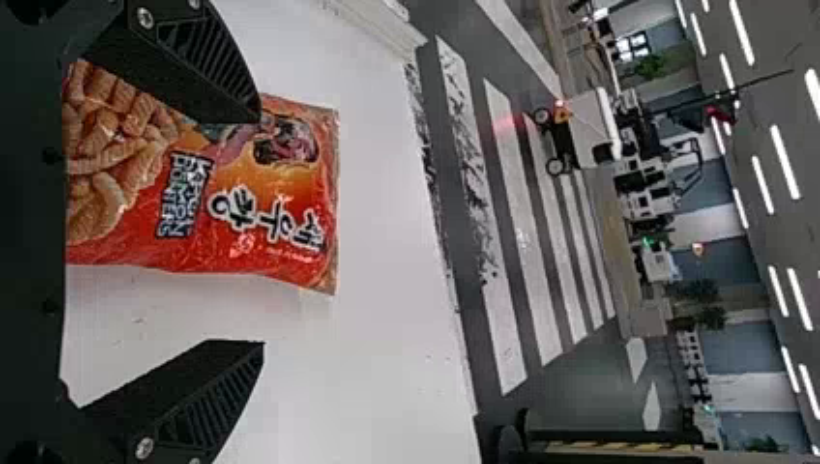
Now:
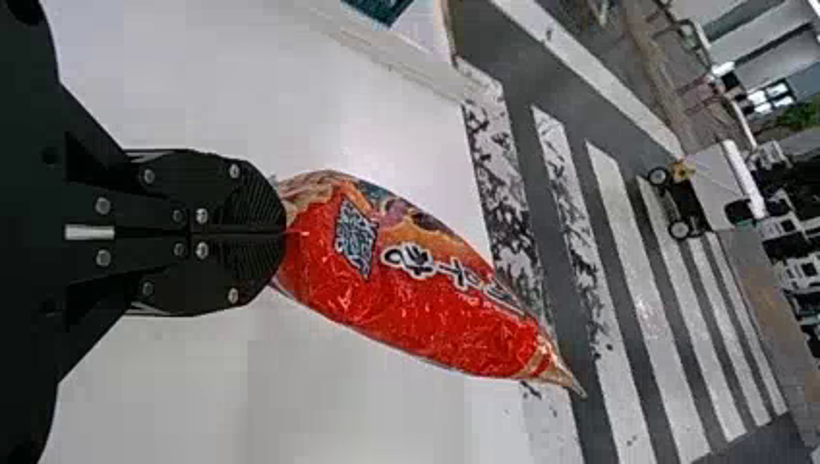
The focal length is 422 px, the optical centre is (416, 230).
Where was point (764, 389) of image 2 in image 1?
[602, 300]
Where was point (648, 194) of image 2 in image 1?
[532, 132]
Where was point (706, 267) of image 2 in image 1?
[572, 200]
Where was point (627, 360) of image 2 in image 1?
[508, 284]
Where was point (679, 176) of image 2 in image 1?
[560, 118]
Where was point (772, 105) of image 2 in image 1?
[633, 54]
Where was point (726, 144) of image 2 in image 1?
[599, 91]
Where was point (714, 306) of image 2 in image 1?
[575, 234]
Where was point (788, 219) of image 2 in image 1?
[634, 159]
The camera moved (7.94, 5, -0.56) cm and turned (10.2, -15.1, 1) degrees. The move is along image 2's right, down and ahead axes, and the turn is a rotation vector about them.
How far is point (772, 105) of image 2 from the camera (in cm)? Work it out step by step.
Match in image 1: (633, 54)
Lens distortion: small
With the camera's turn undone = (633, 54) rotated by (-10.2, 15.1, -1) degrees = (776, 108)
Parallax in x = 776 - 772 = 4 px, too small to triangulate
Estimated depth ≈ 1129.4 cm
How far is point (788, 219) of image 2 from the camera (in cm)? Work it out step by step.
Match in image 1: (634, 159)
Lens distortion: small
With the camera's turn undone = (634, 159) rotated by (-10.2, 15.1, -1) degrees = (795, 223)
Parallax in x = 795 - 788 = 7 px, too small to triangulate
Estimated depth ≈ 689.4 cm
